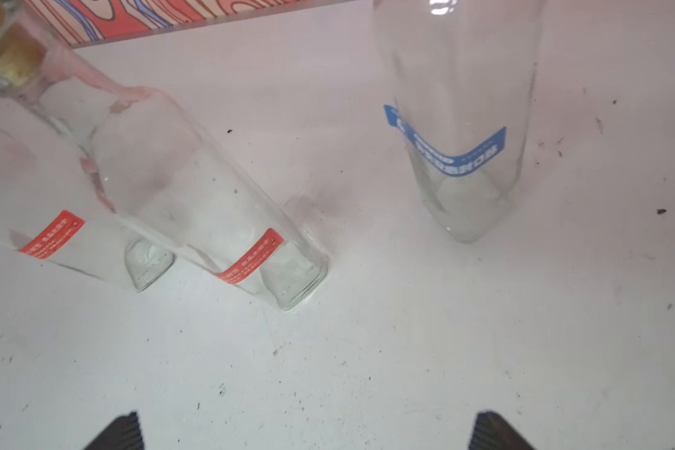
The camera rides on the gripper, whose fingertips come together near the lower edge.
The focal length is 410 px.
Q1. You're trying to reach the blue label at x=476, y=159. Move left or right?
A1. right

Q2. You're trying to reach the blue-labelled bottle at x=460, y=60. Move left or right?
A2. right

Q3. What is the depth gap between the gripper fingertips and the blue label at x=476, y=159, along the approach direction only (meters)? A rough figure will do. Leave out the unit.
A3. 0.14

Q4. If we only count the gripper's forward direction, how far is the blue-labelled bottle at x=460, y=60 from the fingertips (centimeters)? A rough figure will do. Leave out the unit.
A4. 11

